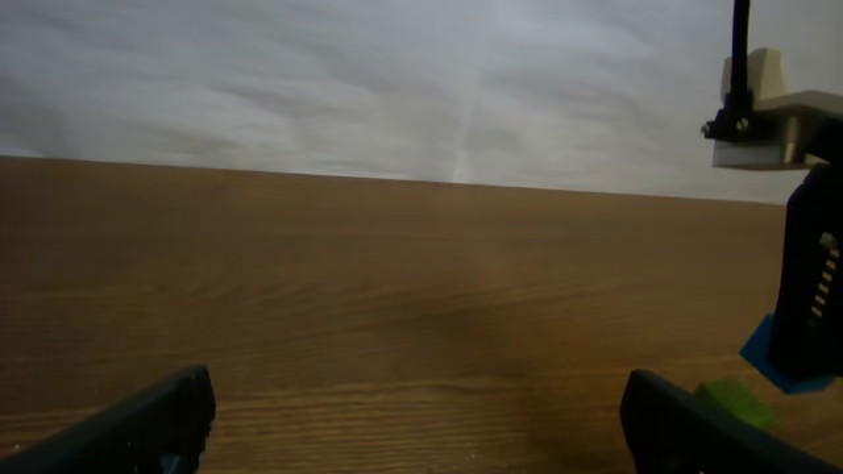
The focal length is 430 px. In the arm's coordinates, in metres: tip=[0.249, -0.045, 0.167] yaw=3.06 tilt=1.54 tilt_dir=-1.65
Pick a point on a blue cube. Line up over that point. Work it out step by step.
Blue cube: at (768, 357)
Going straight down, the gripper lands: below the picture
Offset right in the picture ≈ 0.174 m
Offset up in the picture ≈ 0.095 m
Picture right, in the arm's axes = (cos(yaw), sin(yaw)) = (cos(3.06), sin(3.06)) = (-0.997, 0.082)
Picture up, in the arm's axes = (-sin(yaw), cos(yaw)) = (-0.082, -0.997)
Move = offset right · picture right + offset up · picture up = 0.174 · (-0.997, 0.082) + 0.095 · (-0.082, -0.997) = (-0.181, -0.080) m
New position = tip + move = (0.249, -0.045) + (-0.181, -0.080) = (0.068, -0.125) m
Length of the move = √((-0.181)² + (-0.080)²) = 0.198 m
Already lined up (within 0.02 m)? 0.198 ≥ 0.02, so no
